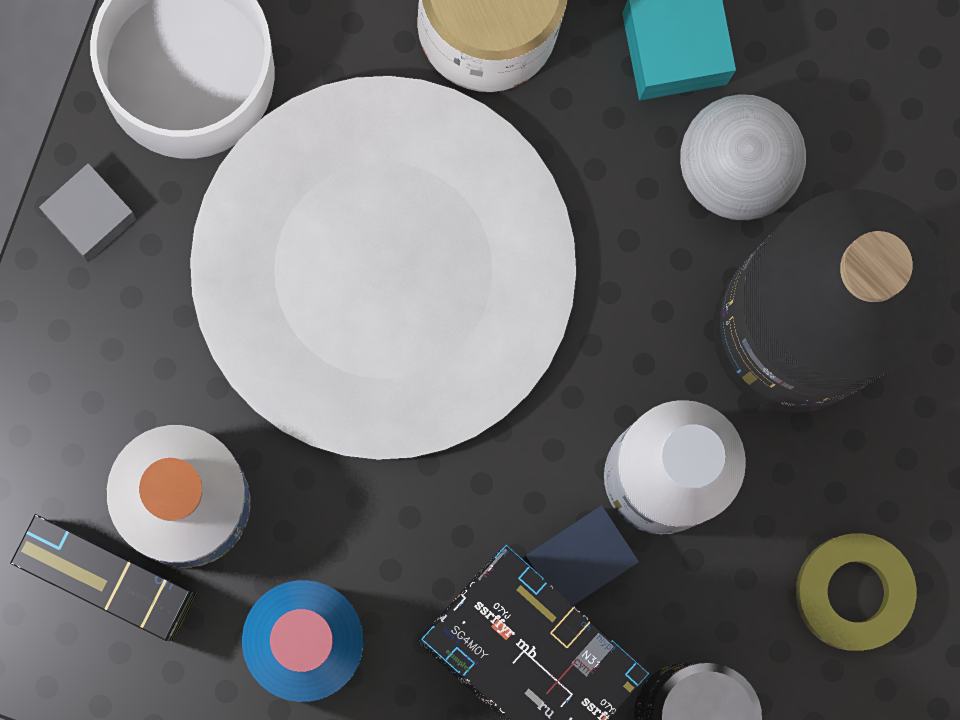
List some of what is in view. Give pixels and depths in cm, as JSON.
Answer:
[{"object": "block", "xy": [583, 556], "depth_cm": 187.7}, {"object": "box", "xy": [529, 648], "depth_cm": 173.5}]

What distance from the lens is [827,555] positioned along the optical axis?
1899mm

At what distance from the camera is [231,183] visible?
6.257 ft

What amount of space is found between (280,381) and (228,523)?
4.98 inches

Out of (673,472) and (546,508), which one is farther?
(546,508)

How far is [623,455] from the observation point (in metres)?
1.79

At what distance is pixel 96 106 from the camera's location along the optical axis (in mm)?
1925

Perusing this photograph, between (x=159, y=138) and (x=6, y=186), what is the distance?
0.92m

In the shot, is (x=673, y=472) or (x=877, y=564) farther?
(x=877, y=564)

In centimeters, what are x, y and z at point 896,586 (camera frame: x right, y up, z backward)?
(21.6, -11.7, -189.8)

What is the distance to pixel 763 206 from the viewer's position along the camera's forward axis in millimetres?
1884

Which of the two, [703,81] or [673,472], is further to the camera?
[703,81]

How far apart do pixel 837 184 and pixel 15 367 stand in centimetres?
44.2

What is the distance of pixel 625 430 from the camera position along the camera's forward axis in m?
1.92

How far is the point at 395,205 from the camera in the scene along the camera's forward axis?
75.67 inches

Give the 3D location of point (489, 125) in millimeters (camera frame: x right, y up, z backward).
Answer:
(5, 122, -1913)

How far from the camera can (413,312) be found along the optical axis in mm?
1918

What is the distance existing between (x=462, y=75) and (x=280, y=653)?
1.069ft
